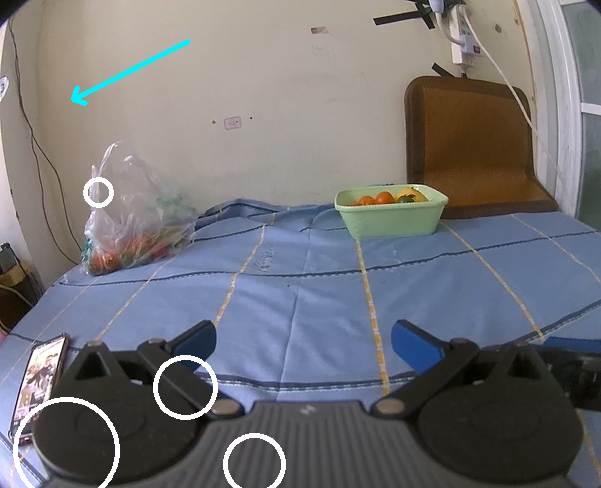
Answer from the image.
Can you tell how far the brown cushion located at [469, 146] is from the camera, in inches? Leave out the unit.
19.4

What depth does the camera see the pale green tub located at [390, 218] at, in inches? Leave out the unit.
14.7

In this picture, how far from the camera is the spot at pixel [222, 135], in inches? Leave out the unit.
19.8

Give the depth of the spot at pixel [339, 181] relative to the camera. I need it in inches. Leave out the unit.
21.9

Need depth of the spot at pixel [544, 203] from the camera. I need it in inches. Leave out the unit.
16.9

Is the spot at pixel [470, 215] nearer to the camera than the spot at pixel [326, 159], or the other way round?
spot at pixel [470, 215]

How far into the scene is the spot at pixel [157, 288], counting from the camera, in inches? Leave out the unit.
13.6

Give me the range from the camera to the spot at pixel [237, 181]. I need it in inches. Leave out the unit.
21.6

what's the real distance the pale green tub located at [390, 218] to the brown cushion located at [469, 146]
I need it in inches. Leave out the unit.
12.5

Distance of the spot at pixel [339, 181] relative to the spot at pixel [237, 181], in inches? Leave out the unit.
8.2

